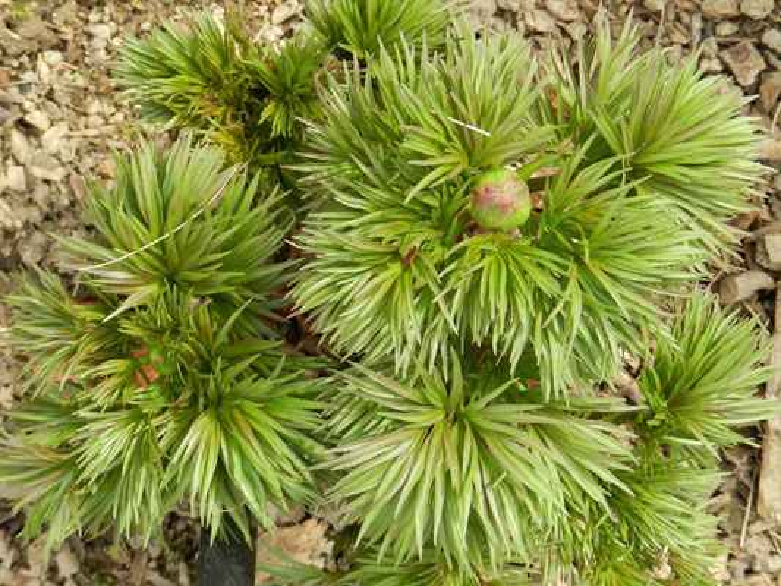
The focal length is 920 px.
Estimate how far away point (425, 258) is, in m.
0.43
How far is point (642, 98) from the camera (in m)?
0.43
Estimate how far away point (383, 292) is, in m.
0.42
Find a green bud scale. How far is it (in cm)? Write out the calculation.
Pixel: (500, 199)
Edge pixels: (475, 182), (528, 219)
Span in pixels = √((528 − 475)² + (219 − 182)²) = 65 px
Real span ≈ 2.8 cm
Distance from the camera = focal length × real span ÷ span in pixels = 920 × 2.8 ÷ 65 = 39.6 cm
